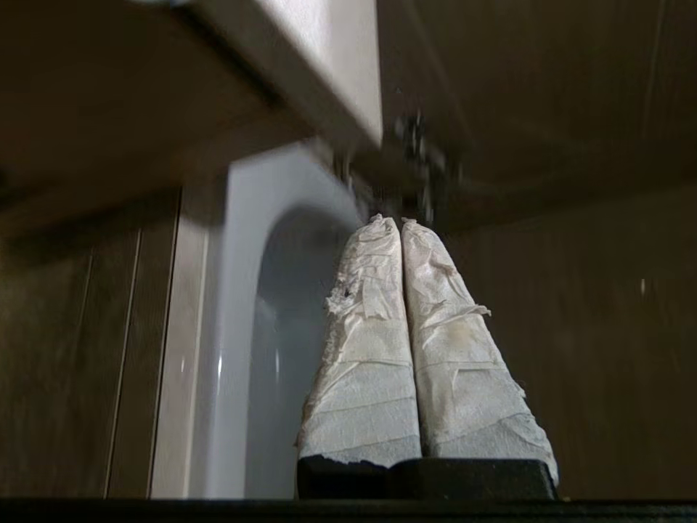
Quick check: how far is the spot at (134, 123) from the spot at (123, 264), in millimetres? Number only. 211
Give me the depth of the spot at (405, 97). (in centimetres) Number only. 71.9
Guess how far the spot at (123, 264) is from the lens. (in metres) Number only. 0.555
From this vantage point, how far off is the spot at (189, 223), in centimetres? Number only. 54.8
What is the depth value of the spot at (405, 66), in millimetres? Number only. 664
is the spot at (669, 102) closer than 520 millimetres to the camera no
